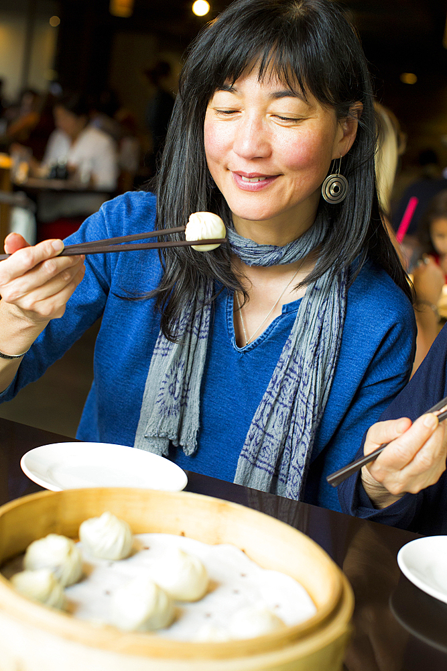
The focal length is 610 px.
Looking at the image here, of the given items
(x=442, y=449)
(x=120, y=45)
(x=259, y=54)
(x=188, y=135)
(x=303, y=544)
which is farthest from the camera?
(x=120, y=45)

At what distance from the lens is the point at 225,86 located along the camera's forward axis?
118 centimetres

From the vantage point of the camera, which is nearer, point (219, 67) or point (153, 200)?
point (219, 67)

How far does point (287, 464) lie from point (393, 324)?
1.23 feet

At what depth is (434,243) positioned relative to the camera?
3.39m

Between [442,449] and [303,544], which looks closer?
[303,544]

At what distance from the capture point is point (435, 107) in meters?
10.0

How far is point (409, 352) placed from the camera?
1.34 m

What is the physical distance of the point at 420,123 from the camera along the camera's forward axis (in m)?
10.1

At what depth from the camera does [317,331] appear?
1.33 m

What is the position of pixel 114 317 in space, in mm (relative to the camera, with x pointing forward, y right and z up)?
(1426, -252, 41)

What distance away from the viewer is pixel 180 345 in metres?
1.35

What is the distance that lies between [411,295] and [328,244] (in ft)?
0.78

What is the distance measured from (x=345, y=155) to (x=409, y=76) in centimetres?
978

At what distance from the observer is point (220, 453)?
136cm

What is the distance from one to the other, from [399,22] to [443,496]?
8342 millimetres

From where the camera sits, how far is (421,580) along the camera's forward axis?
75 centimetres

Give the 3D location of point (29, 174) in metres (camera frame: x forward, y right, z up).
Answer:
(6.15, -1.94, 1.61)

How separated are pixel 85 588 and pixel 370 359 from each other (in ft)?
2.90

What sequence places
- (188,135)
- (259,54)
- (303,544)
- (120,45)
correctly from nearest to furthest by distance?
(303,544) → (259,54) → (188,135) → (120,45)

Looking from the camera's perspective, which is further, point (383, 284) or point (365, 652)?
point (383, 284)

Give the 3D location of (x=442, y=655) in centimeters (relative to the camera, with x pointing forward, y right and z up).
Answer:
(64, 23, -33)

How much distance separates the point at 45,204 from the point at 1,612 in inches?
223
